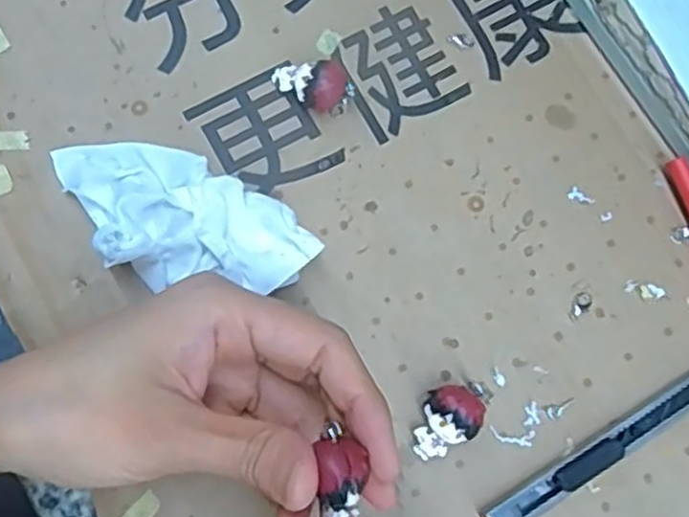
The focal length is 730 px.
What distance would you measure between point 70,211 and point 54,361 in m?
0.077

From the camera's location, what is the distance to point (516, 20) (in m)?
0.318

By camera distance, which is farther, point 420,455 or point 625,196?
point 625,196

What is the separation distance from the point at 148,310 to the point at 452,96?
159 millimetres

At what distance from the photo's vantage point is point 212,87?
0.949 ft

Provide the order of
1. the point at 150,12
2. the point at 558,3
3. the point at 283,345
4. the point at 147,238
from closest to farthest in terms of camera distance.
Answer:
1. the point at 283,345
2. the point at 147,238
3. the point at 150,12
4. the point at 558,3

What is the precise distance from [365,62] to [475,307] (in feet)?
0.357

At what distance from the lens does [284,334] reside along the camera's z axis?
8.96 inches

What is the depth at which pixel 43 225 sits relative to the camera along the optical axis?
0.883 feet

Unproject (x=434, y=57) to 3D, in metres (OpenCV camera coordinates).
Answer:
(0.037, -0.084, 0.308)

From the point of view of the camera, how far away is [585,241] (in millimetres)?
308

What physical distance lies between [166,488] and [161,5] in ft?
0.622

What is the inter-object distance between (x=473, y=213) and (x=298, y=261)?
8.0 centimetres

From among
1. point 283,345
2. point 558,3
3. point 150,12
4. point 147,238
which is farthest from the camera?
point 558,3

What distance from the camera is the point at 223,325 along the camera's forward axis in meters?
0.221

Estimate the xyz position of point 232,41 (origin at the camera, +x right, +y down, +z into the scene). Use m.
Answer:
(-0.046, -0.089, 0.293)

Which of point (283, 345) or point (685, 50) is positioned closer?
point (283, 345)

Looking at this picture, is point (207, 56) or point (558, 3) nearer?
point (207, 56)

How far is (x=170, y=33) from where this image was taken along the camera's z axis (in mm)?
290

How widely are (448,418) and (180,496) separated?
0.100 meters

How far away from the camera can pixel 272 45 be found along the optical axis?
0.296 meters

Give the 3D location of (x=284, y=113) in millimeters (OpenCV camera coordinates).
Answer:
(-25, -59, 293)

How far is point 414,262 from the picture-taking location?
29.4 centimetres
